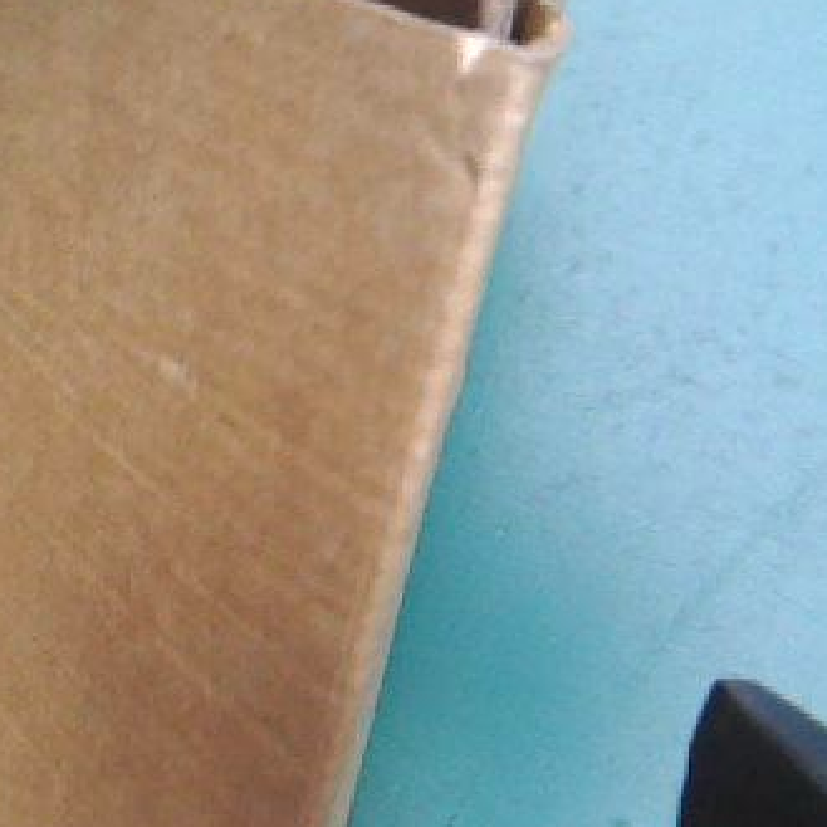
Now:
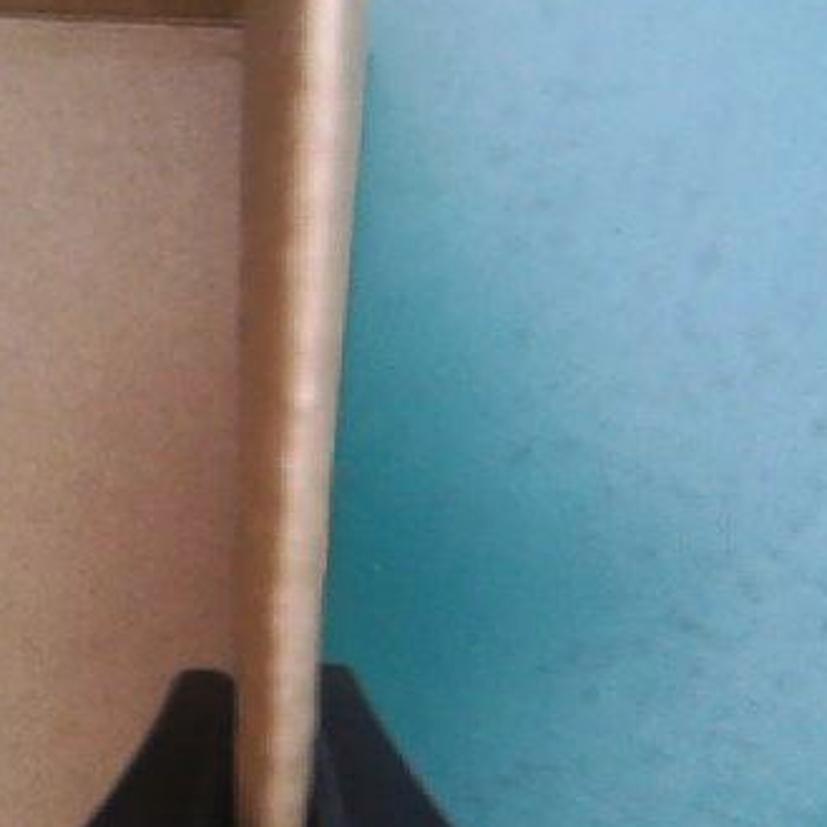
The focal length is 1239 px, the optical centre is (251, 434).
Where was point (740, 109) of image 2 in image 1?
[720, 47]
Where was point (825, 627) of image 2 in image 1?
[778, 380]
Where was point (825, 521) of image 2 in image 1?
[777, 309]
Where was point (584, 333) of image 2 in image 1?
[619, 186]
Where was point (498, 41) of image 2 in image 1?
[567, 5]
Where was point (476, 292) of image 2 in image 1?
[549, 160]
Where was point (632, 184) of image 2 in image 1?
[651, 93]
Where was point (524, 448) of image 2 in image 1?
[578, 261]
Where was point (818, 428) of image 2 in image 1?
[772, 248]
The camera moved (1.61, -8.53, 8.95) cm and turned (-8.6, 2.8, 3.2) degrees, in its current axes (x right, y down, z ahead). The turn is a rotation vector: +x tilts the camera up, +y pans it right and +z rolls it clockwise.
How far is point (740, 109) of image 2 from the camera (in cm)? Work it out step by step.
In image 1: (720, 47)
Lens distortion: small
Without the rotation = (720, 47) rotated by (8.6, -2.8, -3.2) degrees = (650, -186)
Disparity in y = -186 - 109 = -295 px
Pixels from centre = -186 - 434 = -620 px
Depth = (focal length * move down - pixels from centre * move ahead) / disparity = (1239 * (-8.53) - (-620) * 8.95) / (-295) = (-10568.67 - (-5549)) / (-295) = -5019.67 / (-295) = 17.0 cm
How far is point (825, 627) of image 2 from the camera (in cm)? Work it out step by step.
In image 1: (778, 380)
Lens distortion: small
Without the rotation = (778, 380) rotated by (8.6, -2.8, -3.2) degrees = (708, 166)
Disparity in y = 166 - 627 = -461 px
Pixels from centre = 166 - 434 = -268 px
Depth = (focal length * move down - pixels from centre * move ahead) / disparity = (1239 * (-8.53) - (-268) * 8.95) / (-461) = (-10568.67 - (-2398.6)) / (-461) = -8170.07 / (-461) = 17.7 cm
